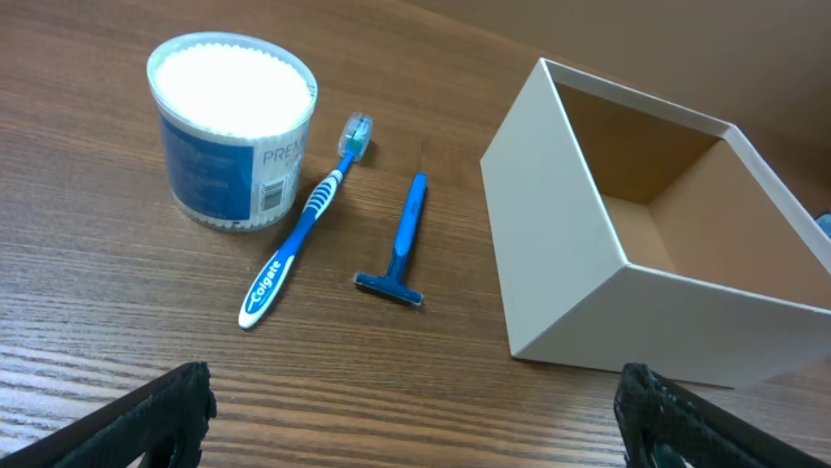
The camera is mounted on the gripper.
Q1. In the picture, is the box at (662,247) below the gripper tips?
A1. no

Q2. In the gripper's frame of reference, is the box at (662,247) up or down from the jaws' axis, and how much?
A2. down: 10.6 centimeters

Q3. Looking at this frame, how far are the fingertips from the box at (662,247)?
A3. 36.5 centimeters

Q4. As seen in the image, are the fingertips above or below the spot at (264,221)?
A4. below

